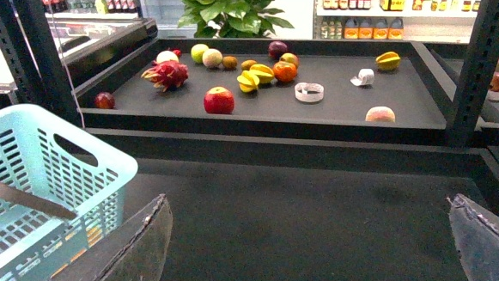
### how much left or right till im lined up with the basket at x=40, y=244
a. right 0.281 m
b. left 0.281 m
b. left 0.281 m

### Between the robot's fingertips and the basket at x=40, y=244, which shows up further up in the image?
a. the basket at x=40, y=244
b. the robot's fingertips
b. the robot's fingertips

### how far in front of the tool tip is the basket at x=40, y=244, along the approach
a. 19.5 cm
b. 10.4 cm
a. 19.5 cm

